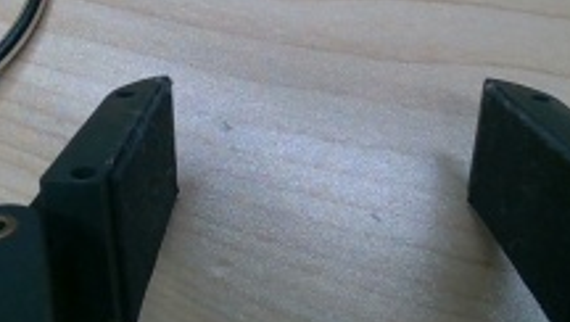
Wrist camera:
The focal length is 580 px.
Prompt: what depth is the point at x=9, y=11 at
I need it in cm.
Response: Estimated at 12.4 cm.

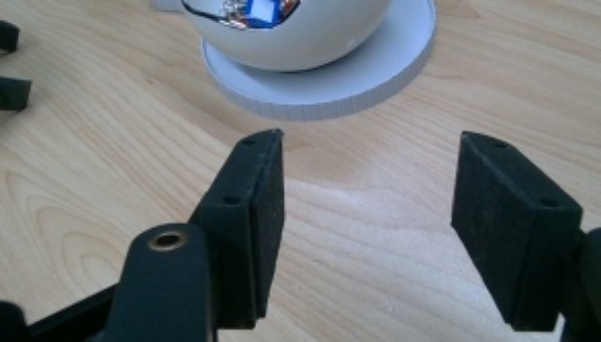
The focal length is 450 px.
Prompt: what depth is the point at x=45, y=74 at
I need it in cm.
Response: Estimated at 35.8 cm.

